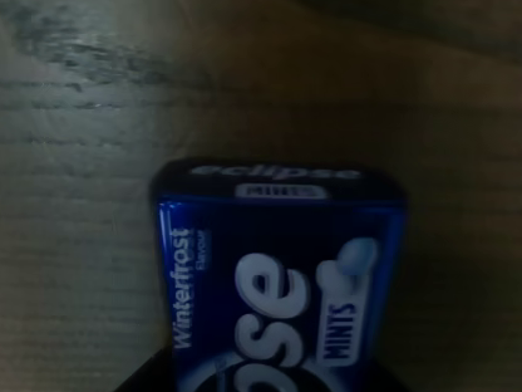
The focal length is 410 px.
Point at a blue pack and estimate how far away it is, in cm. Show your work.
Pixel: (279, 233)
Opposite edges: (168, 302), (384, 302)
Span in the image = 384 - 168 = 216 px
Real span ≈ 3.5 cm
Distance = focal length * real span / span in the image = 410 * 3.5 / 216 = 6.6 cm
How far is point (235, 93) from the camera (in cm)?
7.5
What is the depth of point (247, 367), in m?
0.069
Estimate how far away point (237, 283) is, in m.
0.064
